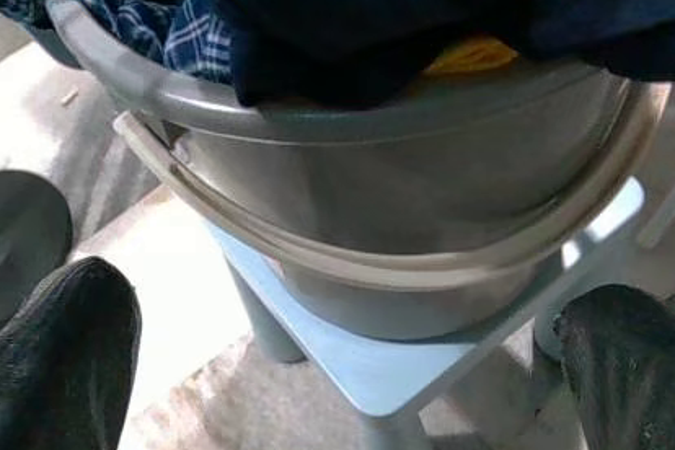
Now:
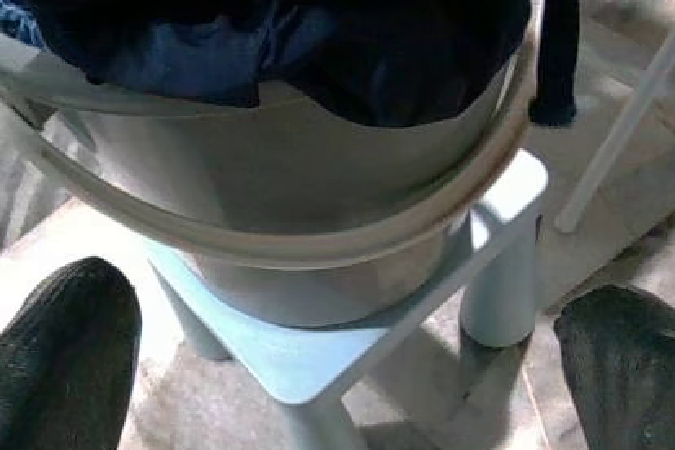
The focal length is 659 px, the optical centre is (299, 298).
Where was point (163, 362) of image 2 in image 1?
[232, 361]
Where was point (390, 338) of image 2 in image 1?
[473, 354]
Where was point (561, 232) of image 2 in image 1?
[642, 248]
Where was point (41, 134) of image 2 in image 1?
[172, 152]
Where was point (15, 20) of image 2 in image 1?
[147, 40]
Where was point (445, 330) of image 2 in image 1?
[518, 343]
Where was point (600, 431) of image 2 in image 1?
on the gripper
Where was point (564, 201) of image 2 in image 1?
[649, 217]
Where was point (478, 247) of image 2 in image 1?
[568, 266]
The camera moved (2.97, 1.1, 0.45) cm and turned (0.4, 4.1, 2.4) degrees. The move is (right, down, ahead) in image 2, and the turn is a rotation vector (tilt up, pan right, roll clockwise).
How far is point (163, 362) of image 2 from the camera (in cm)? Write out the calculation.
Same point in image 1: (232, 361)
Lens distortion: small
With the camera's turn undone = (232, 361) rotated by (-0.4, -4.1, -2.4) degrees = (187, 370)
Disparity in x = 187 - 163 = 24 px
Pixels from centre = 187 - 299 = -112 px
Depth = (focal length · move right - pixels from centre · move ahead) / disparity = (659 · 2.97 - (-112) · 0.45) / 24 = (1957.23 - (-50.4)) / 24 = 2007.63 / 24 = 83.7 cm
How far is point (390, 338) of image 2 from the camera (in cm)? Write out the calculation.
Same point in image 1: (473, 354)
Lens distortion: small
With the camera's turn undone = (473, 354) rotated by (-0.4, -4.1, -2.4) degrees = (426, 351)
Disparity in x = 426 - 390 = 36 px
Pixels from centre = 426 - 299 = 127 px
Depth = (focal length · move right - pixels from centre · move ahead) / disparity = (659 · 2.97 - 127 · 0.45) / 36 = (1957.23 - 57.15) / 36 = 1900.08 / 36 = 52.8 cm
